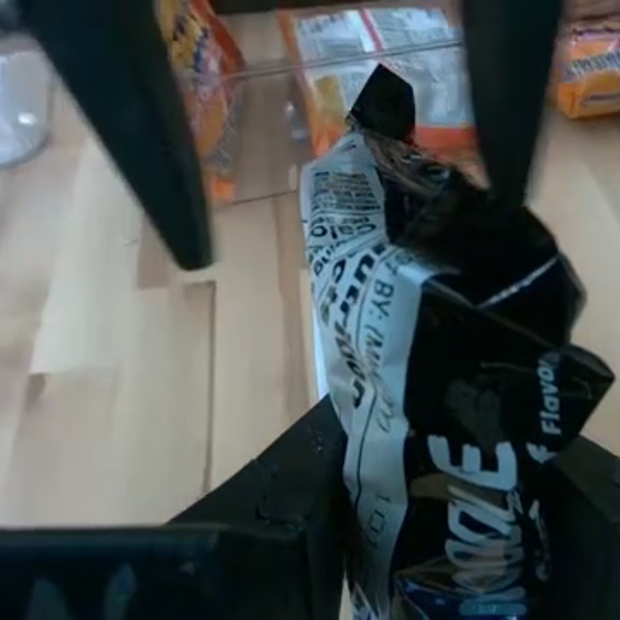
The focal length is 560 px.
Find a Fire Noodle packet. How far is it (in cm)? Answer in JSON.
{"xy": [446, 291], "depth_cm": 6.7}
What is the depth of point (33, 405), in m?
0.251
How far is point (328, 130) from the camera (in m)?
0.303
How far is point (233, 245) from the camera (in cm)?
30.3
